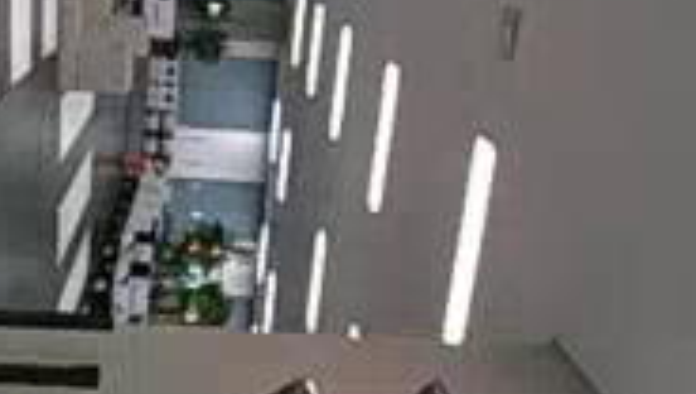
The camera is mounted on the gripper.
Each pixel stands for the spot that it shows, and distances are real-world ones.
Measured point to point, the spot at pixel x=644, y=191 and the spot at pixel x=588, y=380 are 2.6 ft apart.
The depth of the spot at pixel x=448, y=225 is 16.8 ft.
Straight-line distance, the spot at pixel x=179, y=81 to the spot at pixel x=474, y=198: 33.0 ft.
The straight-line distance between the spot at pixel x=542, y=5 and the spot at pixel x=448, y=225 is 5.3 ft.
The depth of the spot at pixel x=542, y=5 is 12.9 ft.
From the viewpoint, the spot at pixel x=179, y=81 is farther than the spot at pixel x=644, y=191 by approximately 35.5 ft.
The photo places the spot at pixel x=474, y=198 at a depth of 15.0 ft.
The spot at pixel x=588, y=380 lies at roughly 10.7 ft from the camera.
